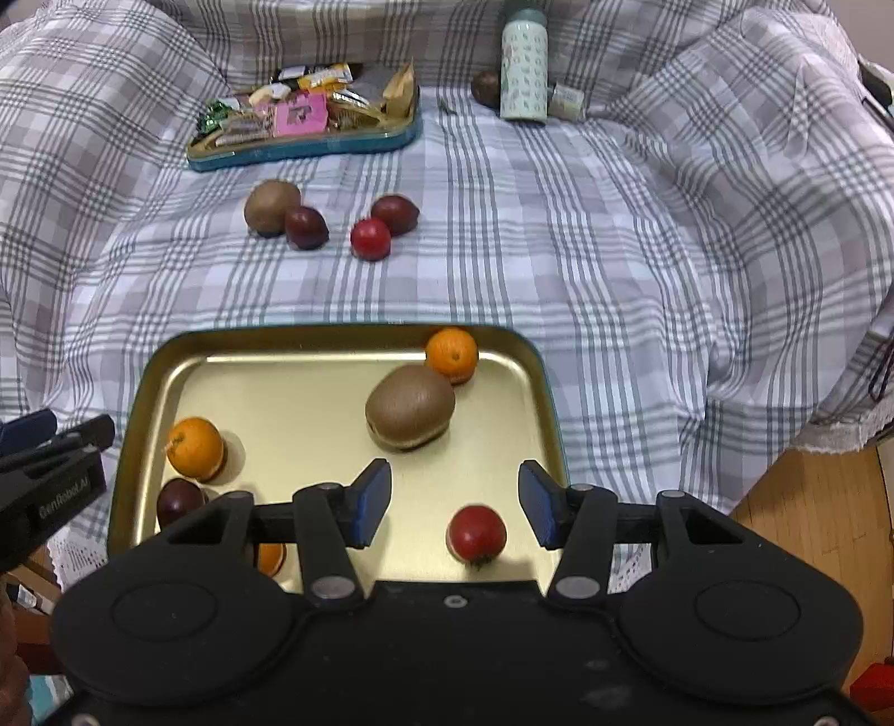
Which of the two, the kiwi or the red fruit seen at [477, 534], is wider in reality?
the kiwi

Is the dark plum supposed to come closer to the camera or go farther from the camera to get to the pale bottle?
farther

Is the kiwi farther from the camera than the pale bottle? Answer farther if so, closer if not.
closer

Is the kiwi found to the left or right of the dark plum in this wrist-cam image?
right

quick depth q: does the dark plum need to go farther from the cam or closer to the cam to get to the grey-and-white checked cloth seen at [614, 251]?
farther

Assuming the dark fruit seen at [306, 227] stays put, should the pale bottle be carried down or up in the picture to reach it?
down

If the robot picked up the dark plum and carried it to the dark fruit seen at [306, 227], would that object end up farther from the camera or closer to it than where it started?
farther

